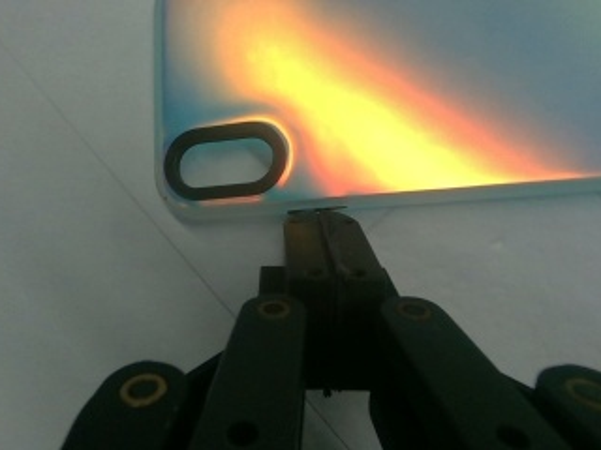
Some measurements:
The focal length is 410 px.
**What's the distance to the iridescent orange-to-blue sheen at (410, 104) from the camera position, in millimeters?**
114

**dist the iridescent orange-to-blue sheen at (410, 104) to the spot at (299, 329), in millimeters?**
77

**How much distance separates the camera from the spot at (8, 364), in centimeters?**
11.6

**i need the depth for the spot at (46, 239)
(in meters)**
0.119

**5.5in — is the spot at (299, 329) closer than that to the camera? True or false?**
true

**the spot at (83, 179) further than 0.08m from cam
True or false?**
true

